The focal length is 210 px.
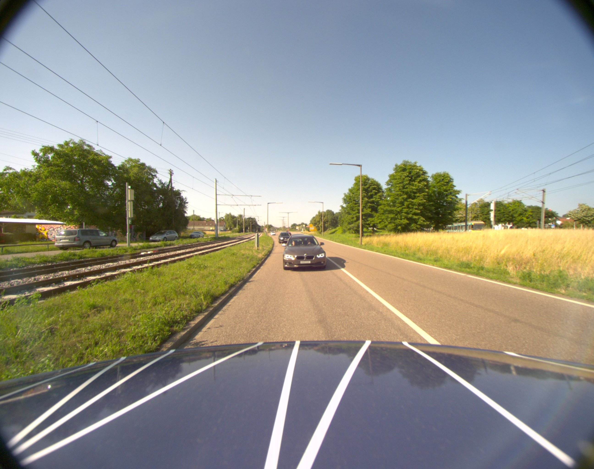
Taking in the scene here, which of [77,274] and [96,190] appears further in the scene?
[96,190]

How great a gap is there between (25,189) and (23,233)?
11791 mm

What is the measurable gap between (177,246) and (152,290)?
17508 mm

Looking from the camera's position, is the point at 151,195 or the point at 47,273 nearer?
the point at 47,273

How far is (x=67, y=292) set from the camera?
15.9 ft

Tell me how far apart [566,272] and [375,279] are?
529 centimetres

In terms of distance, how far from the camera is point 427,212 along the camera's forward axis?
28.1 metres

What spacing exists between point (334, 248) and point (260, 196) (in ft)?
65.8

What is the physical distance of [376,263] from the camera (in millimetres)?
10599

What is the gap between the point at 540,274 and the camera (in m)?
6.50

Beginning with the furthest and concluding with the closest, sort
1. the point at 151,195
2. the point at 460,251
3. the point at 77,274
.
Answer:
the point at 151,195
the point at 460,251
the point at 77,274

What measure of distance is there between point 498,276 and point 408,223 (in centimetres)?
2345

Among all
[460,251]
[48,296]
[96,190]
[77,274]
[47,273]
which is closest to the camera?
[48,296]

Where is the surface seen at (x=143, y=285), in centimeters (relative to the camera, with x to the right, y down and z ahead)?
(-380, 118, 511)

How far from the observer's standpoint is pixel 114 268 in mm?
8810

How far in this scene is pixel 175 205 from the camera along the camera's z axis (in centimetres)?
3519

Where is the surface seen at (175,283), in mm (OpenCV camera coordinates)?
(-3256, 1235, 5552)

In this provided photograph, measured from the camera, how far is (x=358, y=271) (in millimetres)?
8811

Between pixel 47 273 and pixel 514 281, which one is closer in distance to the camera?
pixel 514 281

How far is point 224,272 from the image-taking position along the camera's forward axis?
746 centimetres

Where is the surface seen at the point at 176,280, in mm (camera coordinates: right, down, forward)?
(-3356, 1209, 5762)

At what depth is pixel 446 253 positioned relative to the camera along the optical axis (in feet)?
36.0

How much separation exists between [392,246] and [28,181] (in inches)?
1537
